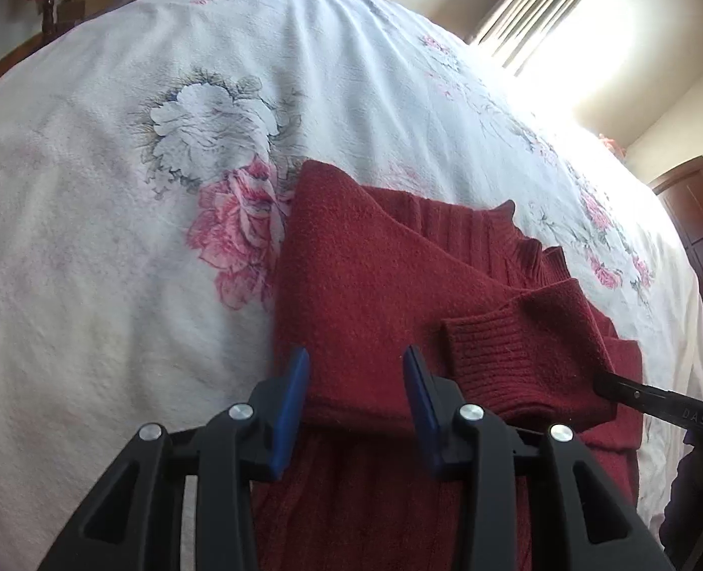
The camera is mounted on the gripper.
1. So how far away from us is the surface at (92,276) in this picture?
The distance between the camera and the surface at (92,276) comes out to 12.5 cm.
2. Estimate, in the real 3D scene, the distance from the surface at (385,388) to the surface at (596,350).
A string stretched from the surface at (385,388) to the surface at (596,350) would measure 16.3 cm.
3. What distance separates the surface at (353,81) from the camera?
The depth of the surface at (353,81) is 37.2 cm.
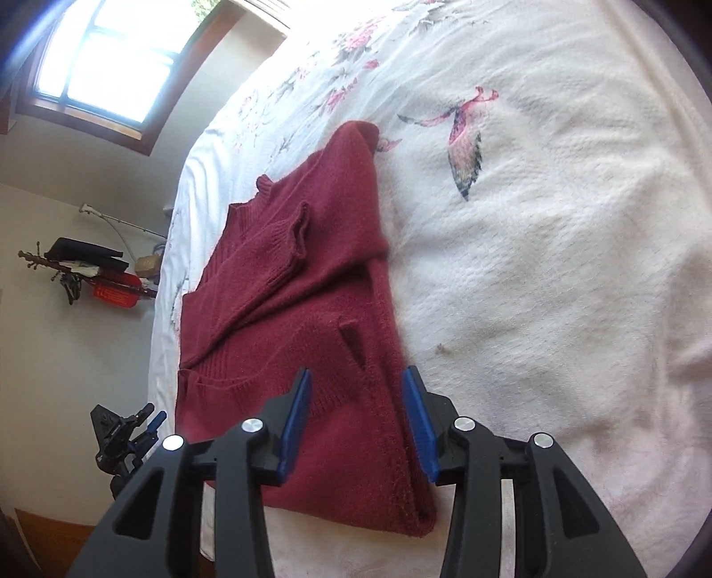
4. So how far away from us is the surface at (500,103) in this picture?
The distance between the camera and the surface at (500,103) comes out to 14.7 cm.
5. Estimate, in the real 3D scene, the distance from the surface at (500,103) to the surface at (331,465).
A string stretched from the surface at (500,103) to the surface at (331,465) would measure 30.0 cm.
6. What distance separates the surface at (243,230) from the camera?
The depth of the surface at (243,230) is 40.4 cm.
